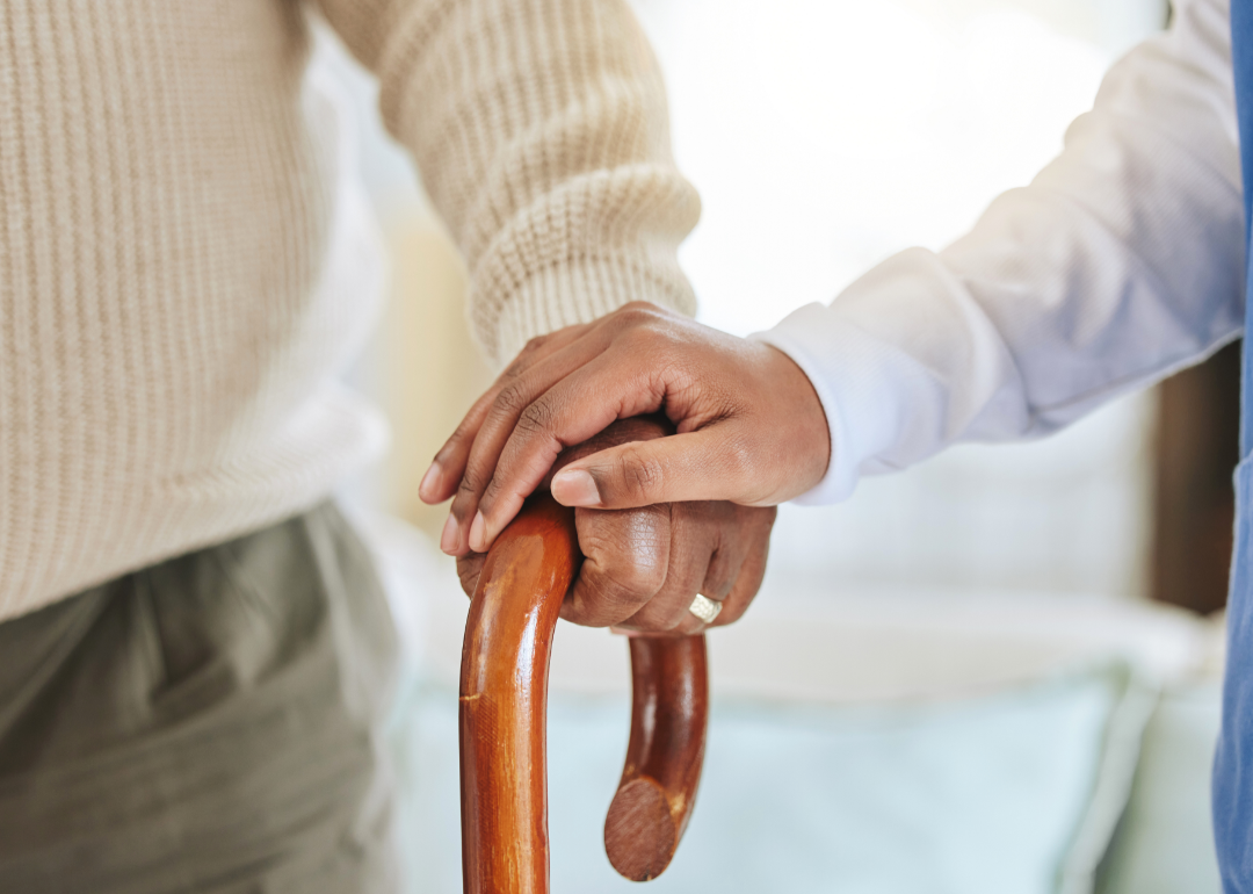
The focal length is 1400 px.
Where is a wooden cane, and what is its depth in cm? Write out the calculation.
Position in the image: (523, 705)
Edge pixels: (528, 502), (617, 871)
Size in the image = sqrt((617 - 528)^2 + (871 - 502)^2) = 380 px
Actual size ≈ 14.0 cm
Depth = focal length * actual size / size in the image = 1400 * 14.0 / 380 = 51.6 cm
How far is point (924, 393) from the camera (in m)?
0.704
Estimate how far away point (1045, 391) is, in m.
0.751
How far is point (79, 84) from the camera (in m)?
0.688
